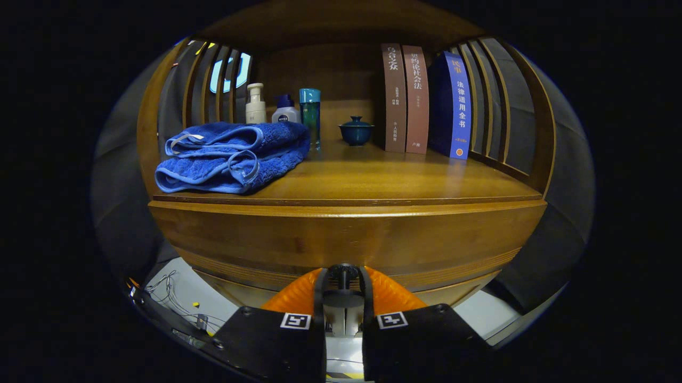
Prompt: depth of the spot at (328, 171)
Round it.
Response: It's about 19 cm away.

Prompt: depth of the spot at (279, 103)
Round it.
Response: It's about 30 cm away.

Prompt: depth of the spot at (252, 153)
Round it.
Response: It's about 12 cm away.

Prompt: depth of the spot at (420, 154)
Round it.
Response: It's about 28 cm away.

